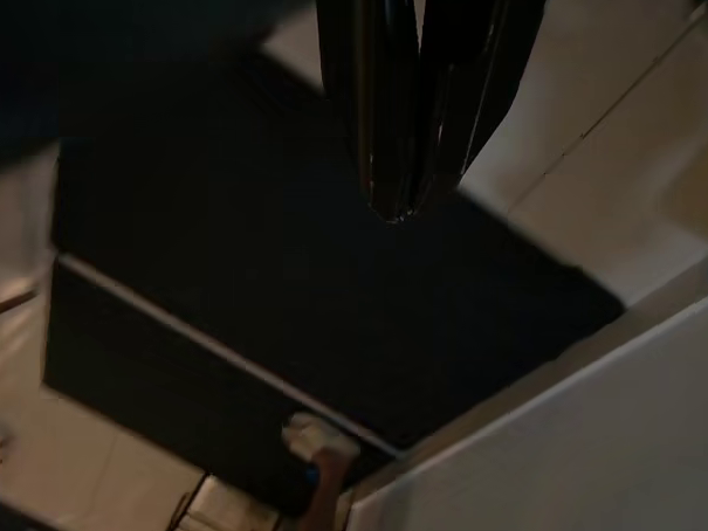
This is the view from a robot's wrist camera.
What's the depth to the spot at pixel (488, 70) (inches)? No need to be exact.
Around 3 inches
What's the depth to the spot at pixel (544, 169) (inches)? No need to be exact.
Around 34 inches
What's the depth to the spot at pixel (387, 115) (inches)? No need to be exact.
Around 3 inches
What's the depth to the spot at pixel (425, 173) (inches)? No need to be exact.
Around 3 inches
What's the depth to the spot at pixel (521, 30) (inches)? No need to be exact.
Around 3 inches
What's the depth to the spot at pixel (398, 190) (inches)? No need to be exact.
Around 3 inches
